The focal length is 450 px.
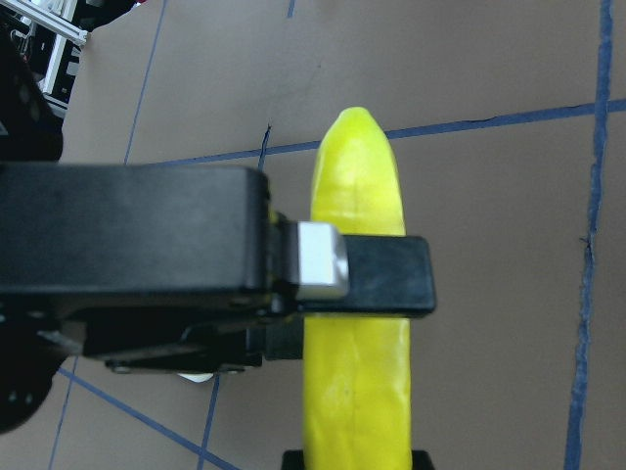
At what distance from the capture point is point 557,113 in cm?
38.3

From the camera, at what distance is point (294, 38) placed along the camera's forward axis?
635 mm

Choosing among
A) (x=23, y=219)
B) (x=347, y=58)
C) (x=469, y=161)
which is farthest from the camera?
(x=347, y=58)

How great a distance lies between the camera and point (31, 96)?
0.114 metres

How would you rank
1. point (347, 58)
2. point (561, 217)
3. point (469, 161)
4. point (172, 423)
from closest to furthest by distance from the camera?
point (561, 217), point (469, 161), point (347, 58), point (172, 423)

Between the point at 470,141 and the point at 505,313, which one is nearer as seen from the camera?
the point at 505,313

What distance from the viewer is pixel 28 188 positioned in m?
0.084

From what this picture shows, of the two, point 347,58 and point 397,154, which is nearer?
point 397,154

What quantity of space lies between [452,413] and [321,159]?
0.317 meters

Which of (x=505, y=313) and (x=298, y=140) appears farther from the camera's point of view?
(x=298, y=140)

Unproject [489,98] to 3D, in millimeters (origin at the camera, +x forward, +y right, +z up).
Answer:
(427, 165, 127)

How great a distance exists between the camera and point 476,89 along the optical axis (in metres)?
0.437

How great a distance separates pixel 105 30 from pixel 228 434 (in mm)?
1033

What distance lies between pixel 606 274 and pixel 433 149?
0.626 feet

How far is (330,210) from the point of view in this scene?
0.440ft

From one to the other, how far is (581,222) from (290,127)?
14.50 inches

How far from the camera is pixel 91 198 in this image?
3.40 inches

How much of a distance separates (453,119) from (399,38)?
13.5 centimetres

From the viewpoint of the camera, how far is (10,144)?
0.112 m

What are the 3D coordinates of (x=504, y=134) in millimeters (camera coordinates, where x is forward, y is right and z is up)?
(408, 172, 89)

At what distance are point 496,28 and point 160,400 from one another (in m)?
0.618

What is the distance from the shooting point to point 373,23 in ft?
1.789

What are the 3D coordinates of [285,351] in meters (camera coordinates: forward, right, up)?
(0.148, -0.010, -0.038)
